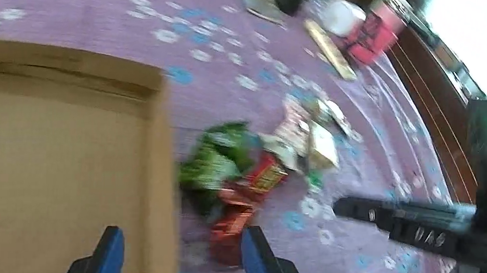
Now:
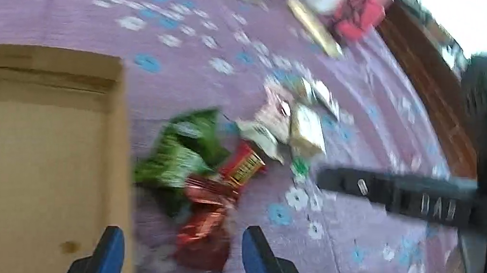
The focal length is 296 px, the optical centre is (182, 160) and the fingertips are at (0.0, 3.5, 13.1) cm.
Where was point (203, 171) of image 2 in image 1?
[236, 176]
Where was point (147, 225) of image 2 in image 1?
[183, 223]
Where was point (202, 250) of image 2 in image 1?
[233, 246]
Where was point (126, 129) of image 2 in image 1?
[167, 136]
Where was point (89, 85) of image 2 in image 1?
[130, 92]
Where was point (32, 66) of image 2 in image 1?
[79, 69]
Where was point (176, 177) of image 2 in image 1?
[212, 180]
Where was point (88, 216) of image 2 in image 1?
[128, 214]
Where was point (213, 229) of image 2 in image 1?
[243, 227]
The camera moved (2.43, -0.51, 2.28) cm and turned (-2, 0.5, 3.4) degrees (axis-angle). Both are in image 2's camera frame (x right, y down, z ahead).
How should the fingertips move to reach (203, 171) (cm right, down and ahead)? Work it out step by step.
In image 1: (236, 176)
Lens distortion: small
Corrected for the turn = (236, 176) rotated by (2, -0.5, -3.4) degrees = (234, 162)
Disparity in x = 234 - 203 = 31 px
Pixels from centre = 234 - 182 = 52 px
Depth = (focal length * move right - pixels from centre * move ahead) / disparity = (296 * 2.43 - 52 * 2.28) / 31 = (719.28 - 118.56) / 31 = 600.72 / 31 = 19.4 cm
Right of the camera = (x - centre x) * depth / focal length = (203 - 182) * 19.4 / 296 = 1.4 cm
Down from the camera = (y - centre y) * depth / focal length = (171 - 160) * 19.4 / 296 = 0.7 cm
Offset = (right, down, depth) - fingertips = (1.4, 0.7, 19.4) - (0.0, 3.5, 13.1) = (1.4, -2.8, 6.3) cm
If I closed now, would that point be between the fingertips? no
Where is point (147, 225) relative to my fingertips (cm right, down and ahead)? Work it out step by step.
In image 1: (183, 223)
Lens distortion: small
Corrected for the turn = (183, 223) rotated by (2, -0.5, -3.4) degrees = (184, 212)
Disparity in x = 184 - 147 = 37 px
Pixels from centre = 184 - 182 = 2 px
Depth = (focal length * move right - pixels from centre * move ahead) / disparity = (296 * 2.43 - 2 * 2.28) / 37 = (719.28 - 4.56) / 37 = 714.72 / 37 = 19.3 cm
Right of the camera ≈ -2.3 cm
Down from the camera ≈ 4.4 cm
Offset = (right, down, depth) - fingertips = (-2.3, 4.4, 19.3) - (0.0, 3.5, 13.1) = (-2.3, 0.9, 6.2) cm
If I closed now, would that point be between the fingertips? no
